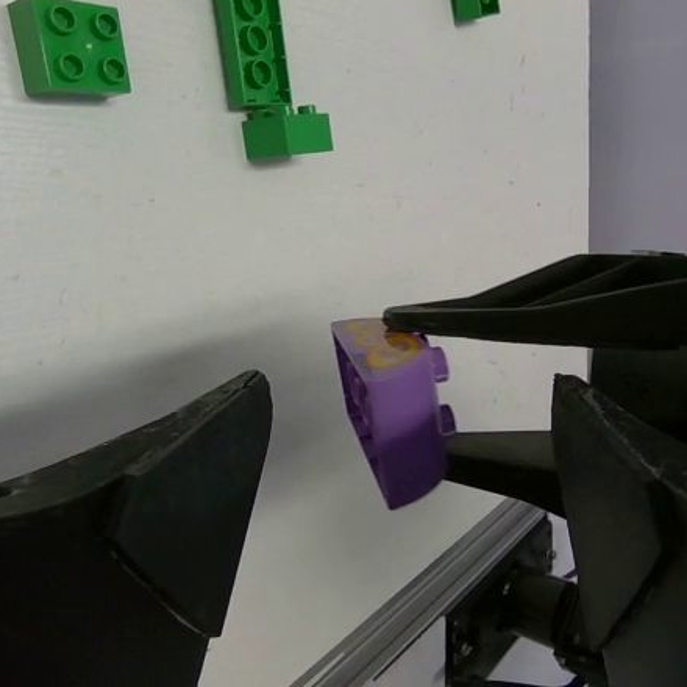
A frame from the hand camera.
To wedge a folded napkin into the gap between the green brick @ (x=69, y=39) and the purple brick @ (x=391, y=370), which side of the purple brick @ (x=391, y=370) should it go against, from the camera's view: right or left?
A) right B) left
B
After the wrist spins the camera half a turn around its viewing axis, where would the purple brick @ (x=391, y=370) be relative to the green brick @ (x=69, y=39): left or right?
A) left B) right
A
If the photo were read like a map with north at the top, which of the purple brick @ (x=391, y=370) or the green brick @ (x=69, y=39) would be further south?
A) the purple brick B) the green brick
A
